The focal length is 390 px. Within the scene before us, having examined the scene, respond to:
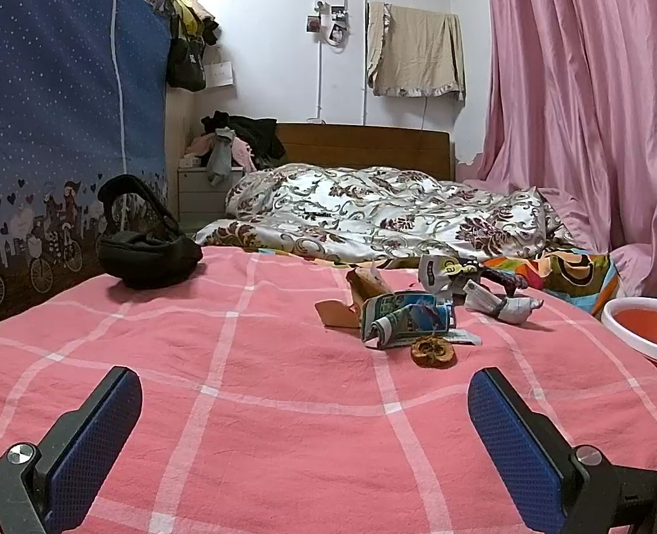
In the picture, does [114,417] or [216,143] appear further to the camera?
[216,143]

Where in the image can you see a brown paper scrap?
(352, 311)

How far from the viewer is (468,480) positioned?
0.15 m

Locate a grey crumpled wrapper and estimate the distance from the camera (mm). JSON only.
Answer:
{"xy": [504, 305], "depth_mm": 319}

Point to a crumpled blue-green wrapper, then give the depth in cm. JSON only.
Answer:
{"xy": [404, 319], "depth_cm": 26.9}

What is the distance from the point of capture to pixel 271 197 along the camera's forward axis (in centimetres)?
159.6

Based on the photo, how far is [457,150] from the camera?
2.73 metres

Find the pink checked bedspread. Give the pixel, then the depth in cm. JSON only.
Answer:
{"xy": [273, 453], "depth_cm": 16.5}

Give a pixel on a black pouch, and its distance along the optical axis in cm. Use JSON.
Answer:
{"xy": [147, 249], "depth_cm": 33.4}

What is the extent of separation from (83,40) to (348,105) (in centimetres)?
205.0

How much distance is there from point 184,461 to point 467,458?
0.13 meters

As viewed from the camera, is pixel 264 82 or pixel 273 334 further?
pixel 264 82

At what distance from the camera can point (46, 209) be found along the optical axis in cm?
80.3

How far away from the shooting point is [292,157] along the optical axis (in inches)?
102.30

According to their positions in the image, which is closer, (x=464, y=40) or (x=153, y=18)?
(x=153, y=18)

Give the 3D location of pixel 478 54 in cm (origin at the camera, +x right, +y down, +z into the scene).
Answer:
(104.1, -142.3, 222.2)

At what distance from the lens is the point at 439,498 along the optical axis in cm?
13.8

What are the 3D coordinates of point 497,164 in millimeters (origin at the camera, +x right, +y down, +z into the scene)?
(952, -560, 1980)

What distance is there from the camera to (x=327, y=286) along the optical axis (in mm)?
418

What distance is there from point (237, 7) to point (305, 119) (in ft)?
3.42

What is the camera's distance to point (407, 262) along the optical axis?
83.5 cm

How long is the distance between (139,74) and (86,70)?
0.49 m

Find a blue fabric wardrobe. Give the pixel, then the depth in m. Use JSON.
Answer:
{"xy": [1, 135], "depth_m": 0.603}
